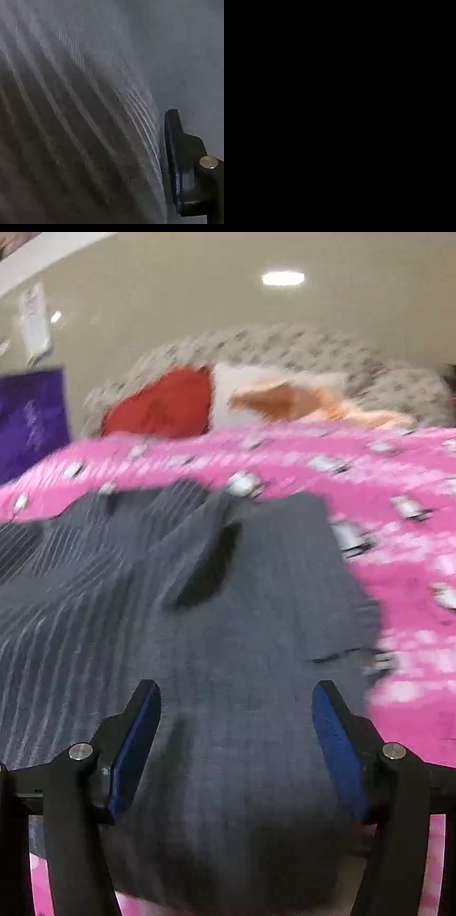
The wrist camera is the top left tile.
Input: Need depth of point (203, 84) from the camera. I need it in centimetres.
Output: 18.2 cm.
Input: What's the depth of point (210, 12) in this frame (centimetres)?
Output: 20.9 cm.
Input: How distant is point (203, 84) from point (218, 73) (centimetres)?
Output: 2.4 cm.
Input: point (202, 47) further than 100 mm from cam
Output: Yes.
